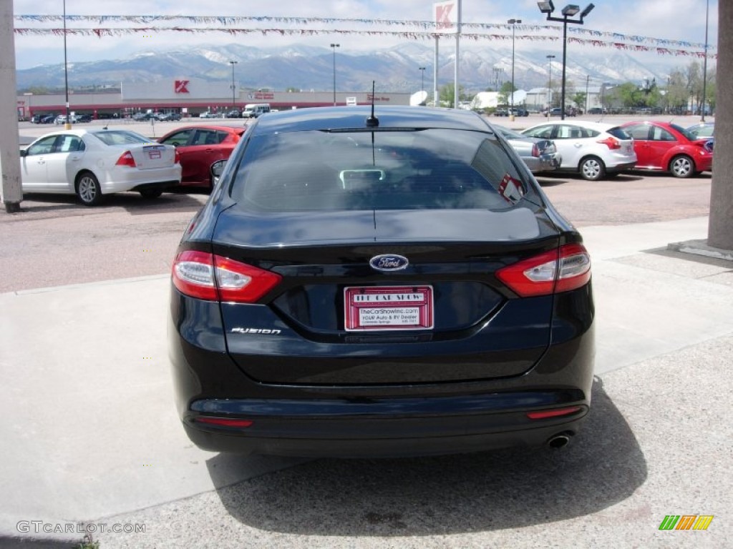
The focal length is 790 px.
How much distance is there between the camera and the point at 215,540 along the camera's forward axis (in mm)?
3225

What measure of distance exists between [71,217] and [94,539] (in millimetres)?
10873

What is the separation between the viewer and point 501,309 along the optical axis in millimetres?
3154

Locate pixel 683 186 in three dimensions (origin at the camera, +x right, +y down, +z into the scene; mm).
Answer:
(7433, -2074, 18547)

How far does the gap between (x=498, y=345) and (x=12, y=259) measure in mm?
7650

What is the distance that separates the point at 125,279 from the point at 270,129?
3.95 metres

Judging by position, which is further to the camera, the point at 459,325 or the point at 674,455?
the point at 674,455

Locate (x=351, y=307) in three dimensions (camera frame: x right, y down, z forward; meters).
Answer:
(-0.06, 0.13, 3.10)

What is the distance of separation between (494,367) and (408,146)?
138 cm

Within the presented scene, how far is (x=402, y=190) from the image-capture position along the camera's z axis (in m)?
3.66

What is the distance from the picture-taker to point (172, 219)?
497 inches

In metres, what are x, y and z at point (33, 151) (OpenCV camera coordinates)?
(-6.62, -2.44, 15.70)

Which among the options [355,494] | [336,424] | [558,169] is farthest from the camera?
[558,169]

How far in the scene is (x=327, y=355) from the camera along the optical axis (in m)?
3.06

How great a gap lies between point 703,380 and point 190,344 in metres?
3.37

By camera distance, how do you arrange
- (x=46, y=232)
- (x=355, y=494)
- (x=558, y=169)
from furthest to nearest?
(x=558, y=169) > (x=46, y=232) > (x=355, y=494)

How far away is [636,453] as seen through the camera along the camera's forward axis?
3982 mm

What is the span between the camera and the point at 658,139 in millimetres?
21391

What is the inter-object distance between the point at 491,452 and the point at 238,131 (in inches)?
538

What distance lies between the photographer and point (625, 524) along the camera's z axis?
3320 millimetres

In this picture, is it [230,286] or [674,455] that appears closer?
[230,286]

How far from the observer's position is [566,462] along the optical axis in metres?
3.90

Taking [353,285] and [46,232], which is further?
[46,232]
